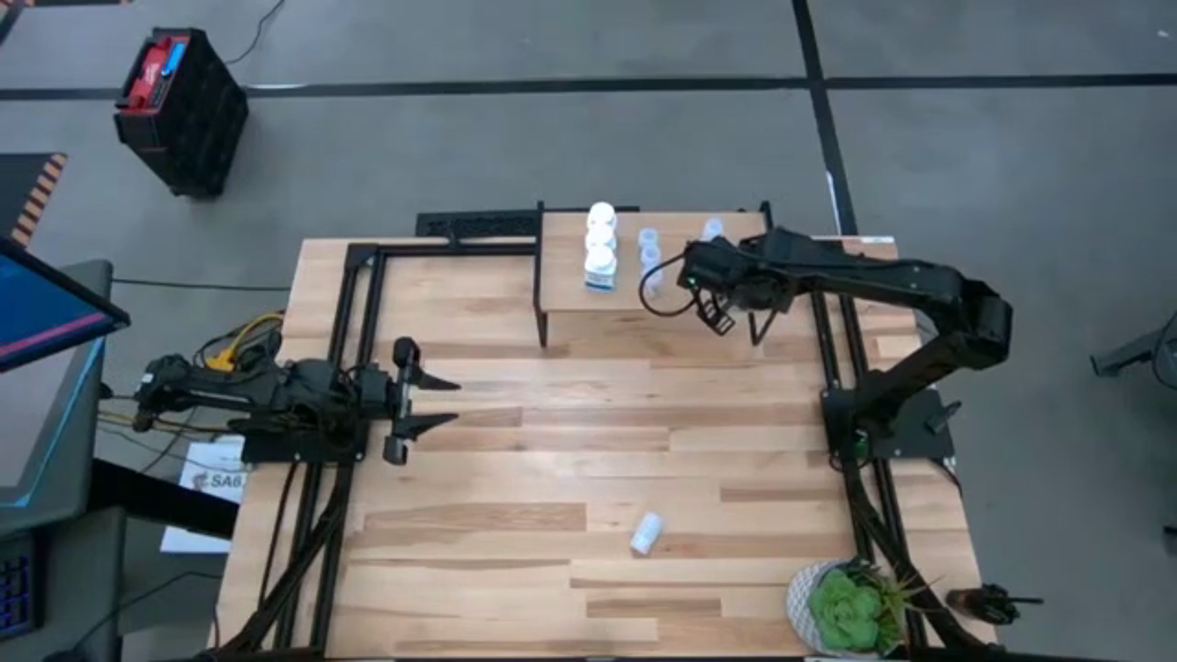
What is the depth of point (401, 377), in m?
0.871
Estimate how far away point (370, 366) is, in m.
0.809
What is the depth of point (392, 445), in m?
0.815
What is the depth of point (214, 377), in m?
0.865
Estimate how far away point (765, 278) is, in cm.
70.5
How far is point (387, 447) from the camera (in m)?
0.814
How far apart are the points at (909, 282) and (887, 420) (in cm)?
32.6
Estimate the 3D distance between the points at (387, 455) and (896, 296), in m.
0.681
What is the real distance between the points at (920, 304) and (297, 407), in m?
0.814
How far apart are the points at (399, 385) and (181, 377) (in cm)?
32.4
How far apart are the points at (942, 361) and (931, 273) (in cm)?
14.9
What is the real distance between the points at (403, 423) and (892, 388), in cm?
70.4
